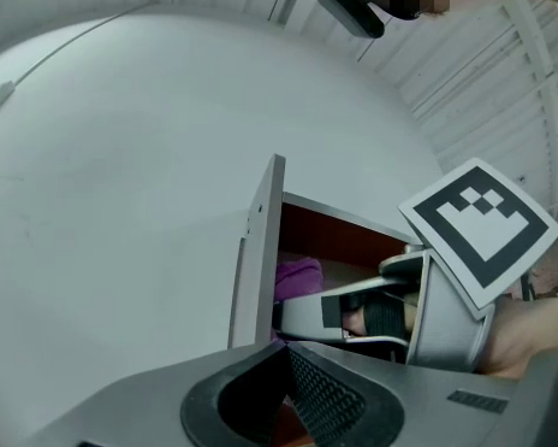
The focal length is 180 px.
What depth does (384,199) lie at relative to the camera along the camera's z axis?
0.45 m

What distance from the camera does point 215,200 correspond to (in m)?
0.29

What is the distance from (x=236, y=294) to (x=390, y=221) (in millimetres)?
407

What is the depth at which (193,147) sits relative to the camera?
0.32m

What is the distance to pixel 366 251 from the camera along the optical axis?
25.3cm

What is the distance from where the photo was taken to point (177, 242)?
0.808 ft

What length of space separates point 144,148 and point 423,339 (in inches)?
16.71

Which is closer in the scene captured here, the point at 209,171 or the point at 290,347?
the point at 290,347

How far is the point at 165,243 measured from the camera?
0.24m

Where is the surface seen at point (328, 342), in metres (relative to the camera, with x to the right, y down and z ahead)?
(0.029, 0.069, 0.090)

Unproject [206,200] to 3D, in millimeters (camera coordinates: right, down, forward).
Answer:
(-117, -39, 286)

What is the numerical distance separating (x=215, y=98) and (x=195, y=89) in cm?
6.1

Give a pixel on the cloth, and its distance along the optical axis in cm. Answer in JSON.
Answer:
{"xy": [298, 280], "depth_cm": 15.9}

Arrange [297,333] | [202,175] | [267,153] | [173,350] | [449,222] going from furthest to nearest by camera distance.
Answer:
[267,153] > [202,175] > [173,350] > [297,333] > [449,222]

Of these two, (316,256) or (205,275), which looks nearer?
(205,275)

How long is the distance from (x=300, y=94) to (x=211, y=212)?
47.9 cm

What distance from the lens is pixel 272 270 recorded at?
0.435 feet

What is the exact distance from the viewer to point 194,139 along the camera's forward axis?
32.4cm
